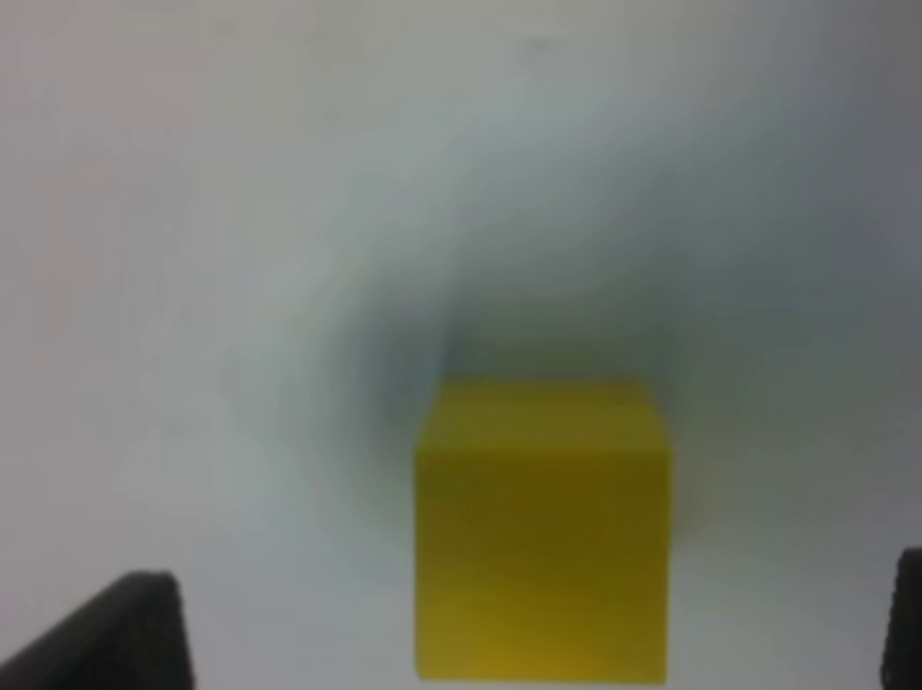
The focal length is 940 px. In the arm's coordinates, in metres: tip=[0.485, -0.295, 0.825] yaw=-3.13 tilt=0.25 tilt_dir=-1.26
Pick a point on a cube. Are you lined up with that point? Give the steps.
Cube: at (543, 496)
Where the gripper would land: (519, 532)
Offset right in the picture ≈ 0.004 m
Offset up in the picture ≈ 0.006 m
Picture right, in the arm's axes = (cos(yaw), sin(yaw)) = (cos(-3.13), sin(-3.13)) = (-1.000, -0.012)
Picture up, in the arm's axes = (-sin(yaw), cos(yaw)) = (0.012, -1.000)
Move = offset right · picture right + offset up · picture up = 0.004 · (-1.000, -0.012) + 0.006 · (0.012, -1.000) = (-0.004, -0.006) m
New position = tip + move = (0.485, -0.295) + (-0.004, -0.006) = (0.481, -0.301) m
Distance to move = √((-0.004)² + (-0.006)²) = 0.007 m
Lined up (within 0.02 m)? 0.007 < 0.02, so yes
